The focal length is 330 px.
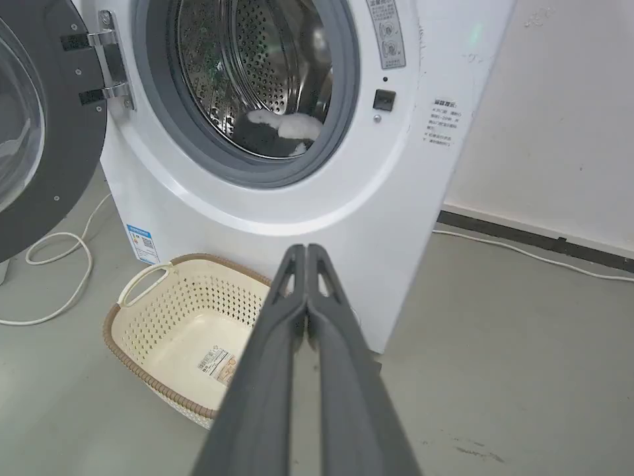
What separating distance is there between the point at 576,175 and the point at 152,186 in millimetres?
976

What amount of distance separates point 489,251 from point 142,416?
921 mm

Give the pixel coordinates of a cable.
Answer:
(90,266)

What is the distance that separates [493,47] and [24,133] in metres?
0.51

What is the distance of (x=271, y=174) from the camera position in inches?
19.46

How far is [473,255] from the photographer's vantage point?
3.013 ft

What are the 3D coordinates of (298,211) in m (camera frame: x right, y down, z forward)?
(-0.029, -0.041, 0.514)

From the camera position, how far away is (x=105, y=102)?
0.47 meters

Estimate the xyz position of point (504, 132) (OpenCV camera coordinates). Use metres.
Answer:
(0.467, -0.262, 0.820)

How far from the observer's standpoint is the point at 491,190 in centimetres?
91.2

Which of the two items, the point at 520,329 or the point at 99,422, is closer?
the point at 99,422

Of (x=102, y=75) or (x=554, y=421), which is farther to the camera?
(x=554, y=421)

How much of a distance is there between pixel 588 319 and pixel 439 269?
13.45 inches

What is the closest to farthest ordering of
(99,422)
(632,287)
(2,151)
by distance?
(2,151) → (99,422) → (632,287)

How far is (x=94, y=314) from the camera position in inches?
26.39

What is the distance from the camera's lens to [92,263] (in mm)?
785

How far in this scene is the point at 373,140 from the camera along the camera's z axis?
40.8cm

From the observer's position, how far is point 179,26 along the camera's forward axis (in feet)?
1.54
